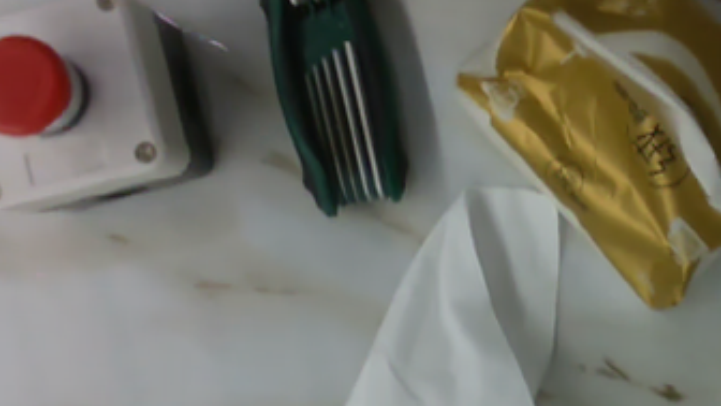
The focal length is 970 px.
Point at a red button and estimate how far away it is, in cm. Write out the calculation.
Location: (16, 71)
Edge pixels: (19, 37), (19, 136)
Size in the image = 136 - 37 = 99 px
Real size ≈ 3.3 cm
Depth = focal length · real size / size in the image = 970 · 3.3 / 99 = 32.3 cm
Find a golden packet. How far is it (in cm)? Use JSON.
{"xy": [616, 89], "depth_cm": 36.7}
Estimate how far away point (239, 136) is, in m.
0.424
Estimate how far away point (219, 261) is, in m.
0.423
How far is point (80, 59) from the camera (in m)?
0.356
